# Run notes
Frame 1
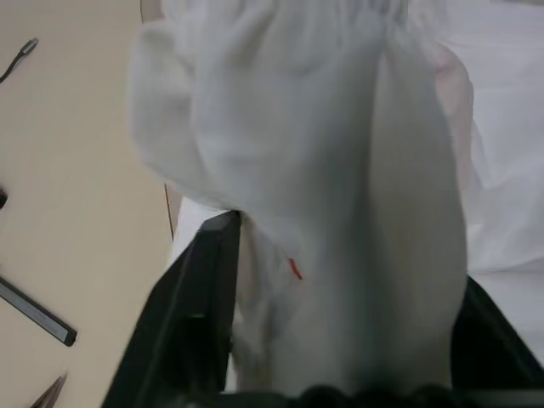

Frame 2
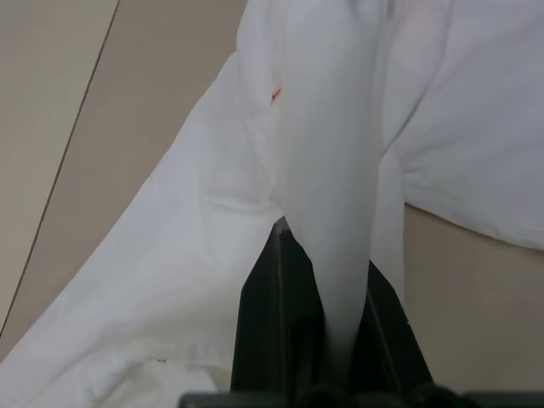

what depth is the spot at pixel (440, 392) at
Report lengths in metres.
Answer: 0.051 meters
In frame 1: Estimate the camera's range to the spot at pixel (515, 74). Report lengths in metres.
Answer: 0.221 meters
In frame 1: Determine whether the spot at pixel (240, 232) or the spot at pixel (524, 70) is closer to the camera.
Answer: The spot at pixel (240, 232)
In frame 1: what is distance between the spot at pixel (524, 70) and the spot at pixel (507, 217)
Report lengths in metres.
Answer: 0.099 meters
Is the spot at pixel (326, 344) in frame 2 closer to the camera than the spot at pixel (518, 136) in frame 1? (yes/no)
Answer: Yes
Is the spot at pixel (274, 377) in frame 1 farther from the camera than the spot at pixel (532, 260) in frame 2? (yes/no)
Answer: No
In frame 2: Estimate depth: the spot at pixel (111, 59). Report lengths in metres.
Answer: 0.274 meters
